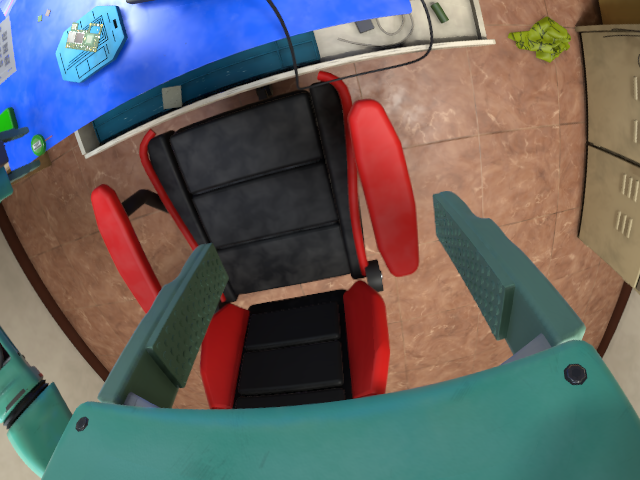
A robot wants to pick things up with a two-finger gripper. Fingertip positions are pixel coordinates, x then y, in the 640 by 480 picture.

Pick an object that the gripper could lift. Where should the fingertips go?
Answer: [[36, 127], [43, 161]]

